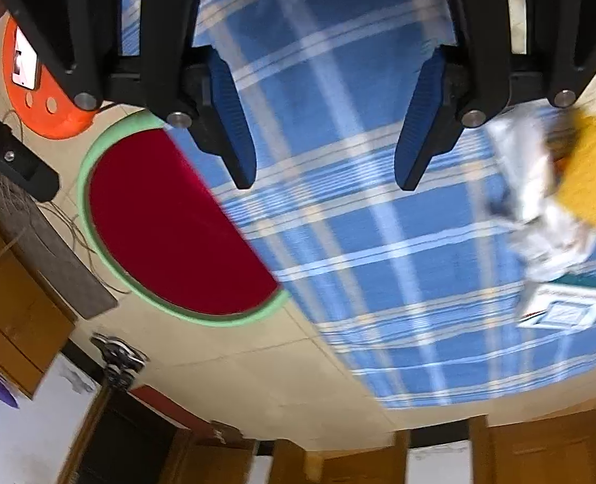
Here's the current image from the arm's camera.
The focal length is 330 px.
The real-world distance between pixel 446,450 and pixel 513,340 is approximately 159.9 cm.
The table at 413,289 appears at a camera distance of 25.4 cm.
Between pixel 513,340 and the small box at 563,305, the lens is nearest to the small box at 563,305.
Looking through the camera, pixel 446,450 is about 136.0 cm away.
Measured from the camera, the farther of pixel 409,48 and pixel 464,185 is pixel 464,185.
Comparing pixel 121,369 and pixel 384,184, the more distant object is pixel 121,369.
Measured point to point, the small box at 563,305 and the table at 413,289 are 13.5 cm apart.
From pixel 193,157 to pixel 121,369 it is 197.3 cm.
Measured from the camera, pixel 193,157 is 22.4 cm away.
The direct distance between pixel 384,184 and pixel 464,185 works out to 5.4 cm.
